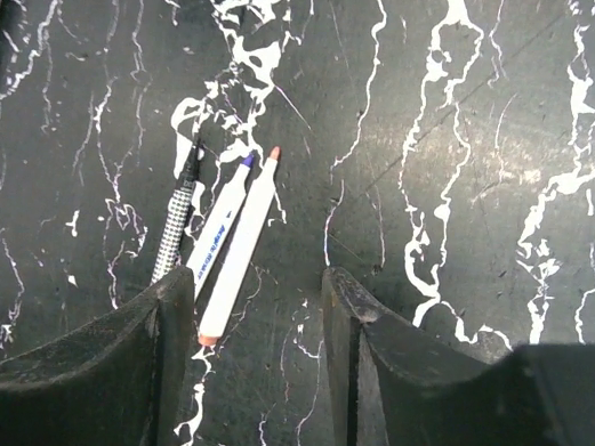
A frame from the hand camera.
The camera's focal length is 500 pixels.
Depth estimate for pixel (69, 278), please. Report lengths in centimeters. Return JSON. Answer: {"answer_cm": 29.9}
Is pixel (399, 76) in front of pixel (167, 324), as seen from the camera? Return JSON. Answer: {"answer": false}
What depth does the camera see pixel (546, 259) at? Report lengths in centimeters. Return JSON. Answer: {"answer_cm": 23.0}
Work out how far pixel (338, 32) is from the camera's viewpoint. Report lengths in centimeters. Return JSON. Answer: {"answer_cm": 25.5}
